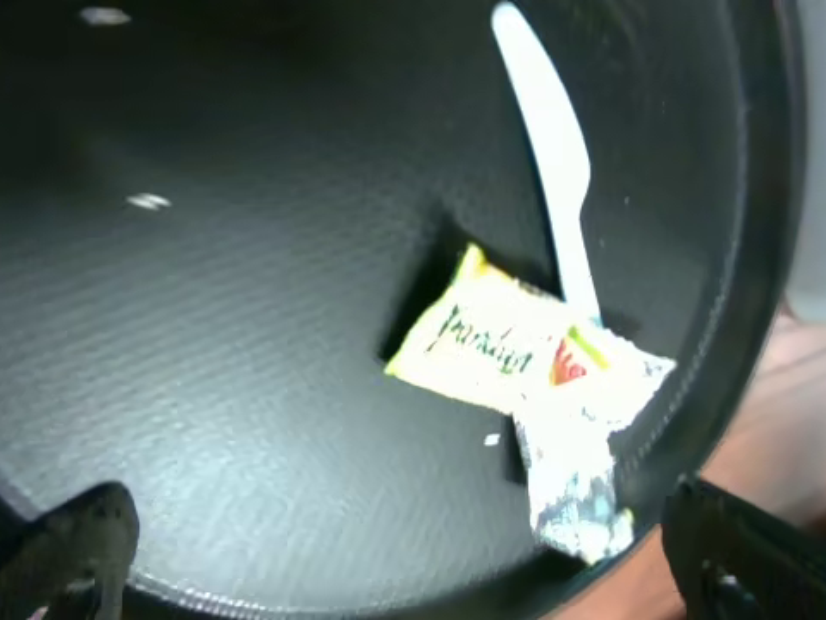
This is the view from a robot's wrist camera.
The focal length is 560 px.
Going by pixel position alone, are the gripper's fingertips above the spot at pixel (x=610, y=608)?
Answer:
Yes.
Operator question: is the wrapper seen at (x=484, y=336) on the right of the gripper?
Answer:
Yes.
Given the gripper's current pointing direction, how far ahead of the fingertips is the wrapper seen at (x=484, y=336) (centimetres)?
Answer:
11.9
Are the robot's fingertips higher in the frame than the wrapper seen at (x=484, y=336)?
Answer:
No.
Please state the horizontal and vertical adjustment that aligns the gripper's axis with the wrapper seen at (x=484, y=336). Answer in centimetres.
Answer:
right 3.3; down 3.2
